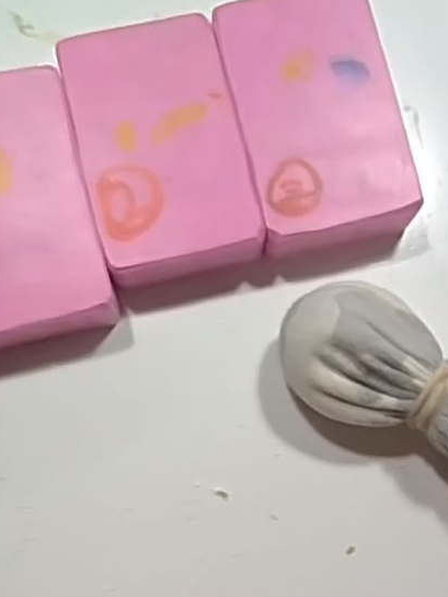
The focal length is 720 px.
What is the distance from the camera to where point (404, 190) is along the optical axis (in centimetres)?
20.3

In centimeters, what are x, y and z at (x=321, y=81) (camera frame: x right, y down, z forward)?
(2.7, -5.9, 21.0)

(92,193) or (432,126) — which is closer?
(92,193)

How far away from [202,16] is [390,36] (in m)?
0.061

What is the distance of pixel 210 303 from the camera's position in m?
0.214

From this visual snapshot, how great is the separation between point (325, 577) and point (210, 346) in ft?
0.242

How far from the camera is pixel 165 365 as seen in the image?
207 millimetres

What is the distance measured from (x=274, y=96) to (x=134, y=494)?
116 mm

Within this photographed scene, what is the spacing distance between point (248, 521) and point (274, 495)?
0.011 metres

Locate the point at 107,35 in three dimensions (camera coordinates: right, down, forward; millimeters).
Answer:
(-32, -71, 215)

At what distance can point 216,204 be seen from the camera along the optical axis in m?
0.200

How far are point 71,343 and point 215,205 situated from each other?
0.185 ft

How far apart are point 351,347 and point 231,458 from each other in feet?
0.162

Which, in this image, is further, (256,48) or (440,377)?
(256,48)

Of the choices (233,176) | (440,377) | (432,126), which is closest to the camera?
(440,377)

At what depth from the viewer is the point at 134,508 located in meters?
0.194

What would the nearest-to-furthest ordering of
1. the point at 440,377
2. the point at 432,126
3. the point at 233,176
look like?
the point at 440,377, the point at 233,176, the point at 432,126

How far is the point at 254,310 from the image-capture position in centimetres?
21.2

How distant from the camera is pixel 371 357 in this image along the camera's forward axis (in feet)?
0.588

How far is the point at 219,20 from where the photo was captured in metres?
0.216

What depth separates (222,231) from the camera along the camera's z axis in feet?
0.650

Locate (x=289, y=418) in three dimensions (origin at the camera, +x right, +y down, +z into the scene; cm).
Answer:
(1.9, 3.5, 20.3)
